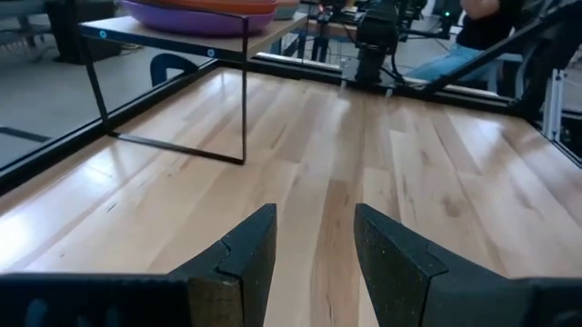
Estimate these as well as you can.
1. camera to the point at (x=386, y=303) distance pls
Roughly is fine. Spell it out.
Three inches
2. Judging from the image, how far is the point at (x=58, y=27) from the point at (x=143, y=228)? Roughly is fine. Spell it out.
One hundred forty-nine inches
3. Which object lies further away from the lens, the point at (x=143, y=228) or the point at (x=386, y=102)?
The point at (x=386, y=102)
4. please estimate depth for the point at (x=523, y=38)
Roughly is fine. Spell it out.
Twenty-five inches
